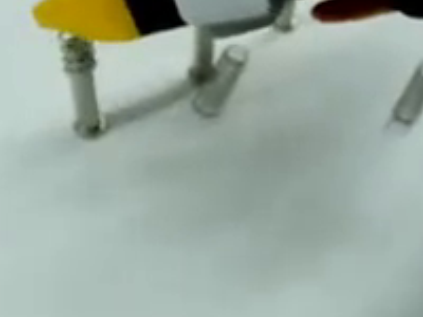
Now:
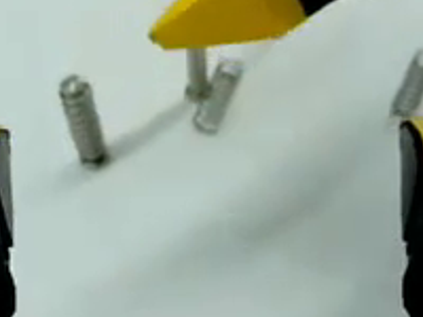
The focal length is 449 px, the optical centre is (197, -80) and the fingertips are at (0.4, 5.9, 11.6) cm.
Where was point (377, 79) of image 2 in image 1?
[380, 83]
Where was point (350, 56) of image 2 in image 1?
[354, 58]
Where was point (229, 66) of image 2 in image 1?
[236, 52]
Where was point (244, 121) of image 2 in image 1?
[245, 108]
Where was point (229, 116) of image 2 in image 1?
[230, 102]
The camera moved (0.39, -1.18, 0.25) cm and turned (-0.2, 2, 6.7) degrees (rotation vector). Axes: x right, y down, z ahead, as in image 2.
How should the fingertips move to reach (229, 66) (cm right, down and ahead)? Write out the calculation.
Match in image 1: (236, 52)
Lens distortion: too large to triangulate
Depth by eye ~ 26.6 cm
Right of the camera ~ 2.0 cm
Down from the camera ~ 9.0 cm
Offset = (right, down, depth) - fingertips = (2.0, 9.0, 26.6) - (0.4, 5.9, 11.6) = (1.6, 3.1, 15.0) cm
If I closed now, would that point be between the fingertips? no
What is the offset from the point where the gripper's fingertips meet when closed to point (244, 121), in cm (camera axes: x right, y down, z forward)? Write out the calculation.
Match in image 1: (245, 108)
Lens distortion: too large to triangulate
Depth by eye ~ 23.3 cm
Right of the camera ~ 2.6 cm
Down from the camera ~ 11.3 cm
Offset = (right, down, depth) - fingertips = (2.6, 11.3, 23.3) - (0.4, 5.9, 11.6) = (2.2, 5.4, 11.7) cm
If I closed now, would that point be between the fingertips? no
